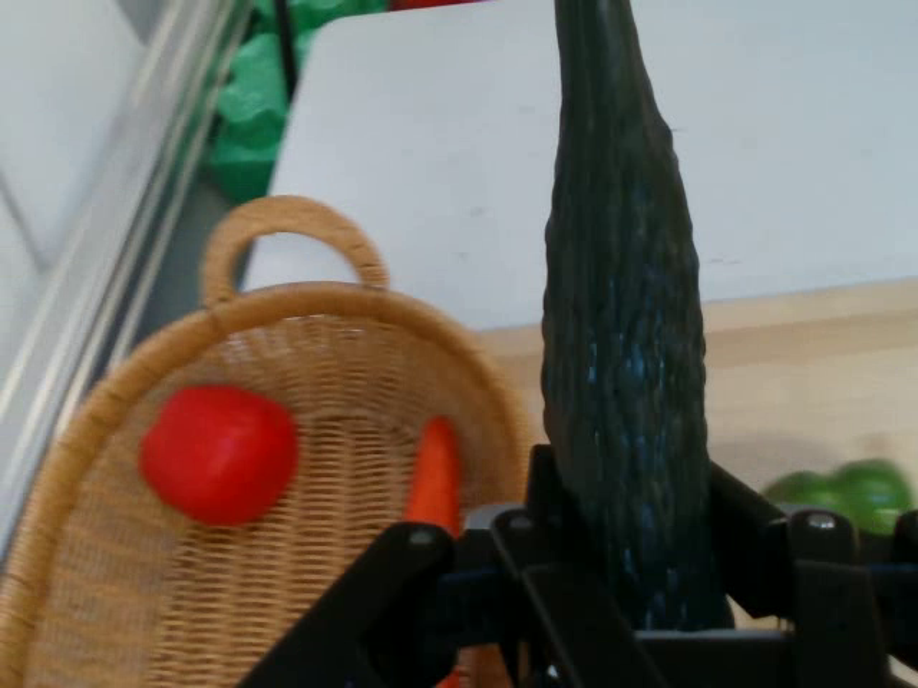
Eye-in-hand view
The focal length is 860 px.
### The red tomato seen at (218, 459) width?
7.6 cm wide.

### What's the range from the camera to the red tomato seen at (218, 459)?
Roughly 44.4 cm.

### I'm trying to figure out if the dark green cucumber or the orange carrot seen at (438, 469) is closer to the camera. Which?
The dark green cucumber, I think.

### Kindly provide the distance between the pepper seen at (868, 490) and the red tomato seen at (218, 459).
Roughly 30.2 cm in a straight line.

### From this vantage point, how far off is the pepper seen at (868, 490)?
Its depth is about 35.4 cm.

